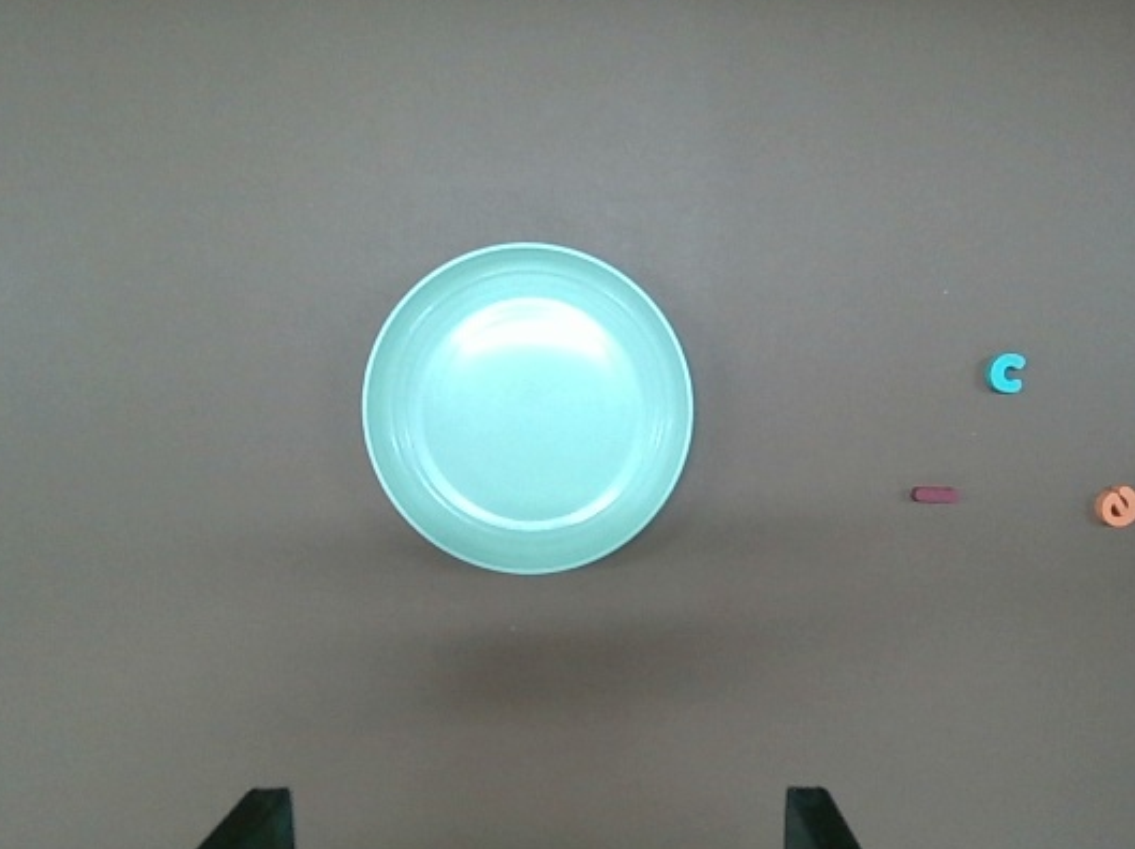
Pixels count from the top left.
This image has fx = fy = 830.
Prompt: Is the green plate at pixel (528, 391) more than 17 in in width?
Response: nope

